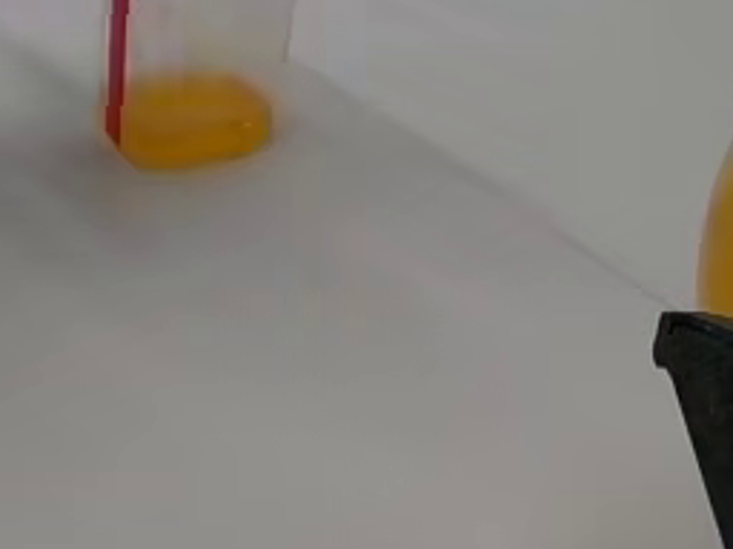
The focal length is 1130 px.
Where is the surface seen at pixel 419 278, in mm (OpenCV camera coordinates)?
(15, 1, 349)

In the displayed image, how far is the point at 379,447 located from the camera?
0.953 ft

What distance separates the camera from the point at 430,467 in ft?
0.945

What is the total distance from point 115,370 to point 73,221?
0.221 feet

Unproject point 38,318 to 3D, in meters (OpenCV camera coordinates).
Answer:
(-0.091, 0.013, 0.306)

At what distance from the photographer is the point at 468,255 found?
1.191ft

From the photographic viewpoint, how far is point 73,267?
1.067 feet

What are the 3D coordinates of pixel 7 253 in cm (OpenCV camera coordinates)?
(-10.7, -0.6, 32.6)

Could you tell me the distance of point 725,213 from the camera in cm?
17.3

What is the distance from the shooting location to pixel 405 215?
1.230 feet

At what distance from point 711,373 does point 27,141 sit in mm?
312

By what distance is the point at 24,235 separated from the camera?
0.334 meters

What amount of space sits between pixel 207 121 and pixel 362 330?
99 mm

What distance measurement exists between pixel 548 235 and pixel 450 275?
43 mm

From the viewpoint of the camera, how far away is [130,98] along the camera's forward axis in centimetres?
36.6

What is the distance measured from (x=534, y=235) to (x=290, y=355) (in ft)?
0.342

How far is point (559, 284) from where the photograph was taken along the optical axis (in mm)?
358
